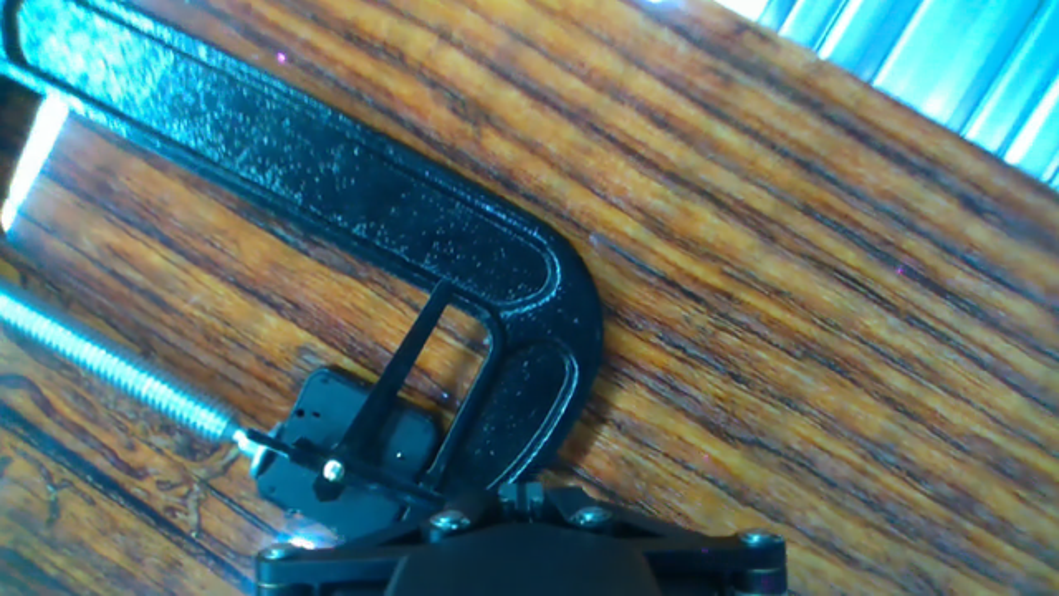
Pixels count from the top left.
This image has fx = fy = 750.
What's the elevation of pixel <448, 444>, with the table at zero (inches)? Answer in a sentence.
Pixel <448, 444> is 0.7 inches above the table.
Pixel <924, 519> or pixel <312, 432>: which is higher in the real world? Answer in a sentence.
The one that's higher is pixel <312, 432>.
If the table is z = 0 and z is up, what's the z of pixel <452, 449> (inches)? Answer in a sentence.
Relative to the table, the height of pixel <452, 449> is 0.7 inches.
